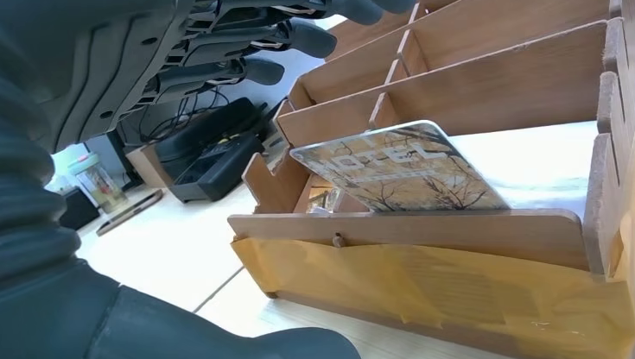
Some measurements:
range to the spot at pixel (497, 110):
17.0 cm.
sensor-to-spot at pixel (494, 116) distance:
17.2 cm.
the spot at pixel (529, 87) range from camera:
15.6 cm.
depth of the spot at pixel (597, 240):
9.5 cm.
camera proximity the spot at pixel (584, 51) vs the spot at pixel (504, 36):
The spot at pixel (584, 51).
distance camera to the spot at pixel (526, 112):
16.2 cm.
